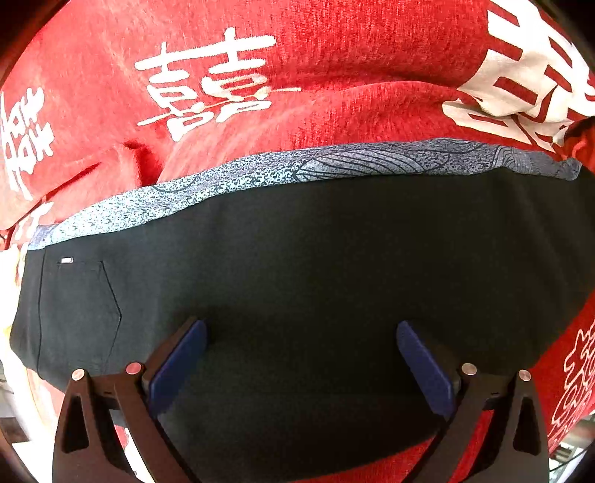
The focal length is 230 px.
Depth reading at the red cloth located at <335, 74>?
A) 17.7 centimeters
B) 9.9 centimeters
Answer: A
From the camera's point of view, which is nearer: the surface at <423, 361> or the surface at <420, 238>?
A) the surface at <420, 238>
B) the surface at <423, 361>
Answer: B
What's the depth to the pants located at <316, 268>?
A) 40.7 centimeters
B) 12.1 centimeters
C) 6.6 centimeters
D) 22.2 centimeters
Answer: B
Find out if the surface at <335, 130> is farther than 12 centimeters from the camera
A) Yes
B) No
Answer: A
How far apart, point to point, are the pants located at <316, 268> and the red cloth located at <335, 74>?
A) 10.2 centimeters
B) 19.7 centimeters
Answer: B
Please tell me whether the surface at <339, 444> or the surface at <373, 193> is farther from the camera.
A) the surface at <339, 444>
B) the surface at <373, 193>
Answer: B
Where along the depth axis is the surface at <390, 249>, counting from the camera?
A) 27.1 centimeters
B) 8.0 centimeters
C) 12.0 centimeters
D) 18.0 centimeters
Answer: C
